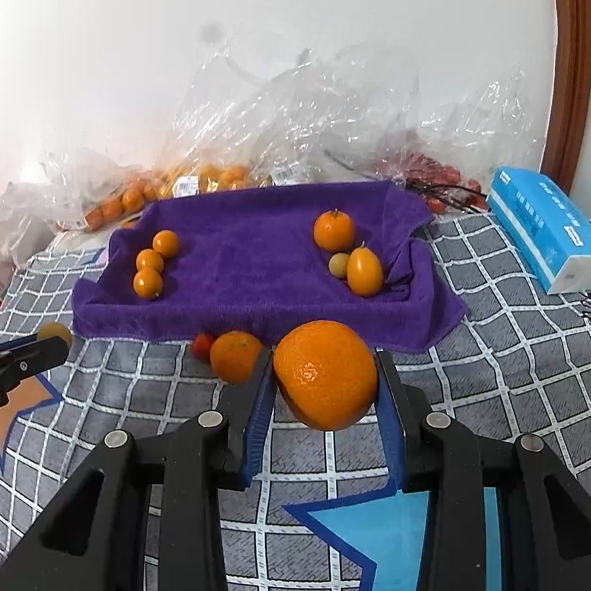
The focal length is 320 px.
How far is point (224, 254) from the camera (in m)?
0.346
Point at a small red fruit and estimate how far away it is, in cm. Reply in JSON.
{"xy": [202, 343], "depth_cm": 23.8}
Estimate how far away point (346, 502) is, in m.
0.158
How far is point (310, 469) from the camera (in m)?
0.180
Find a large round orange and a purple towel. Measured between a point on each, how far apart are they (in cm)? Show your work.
Large round orange: at (334, 231), depth ≈ 31.6 cm
Purple towel: at (250, 268), depth ≈ 32.5 cm
Offset across the image ≈ 9.3 cm
Depth offset = 32.5 − 31.6 = 0.9 cm
Straight-line distance = √(offset across the image² + depth offset²) = √(9.3² + 0.9²) = 9.3 cm
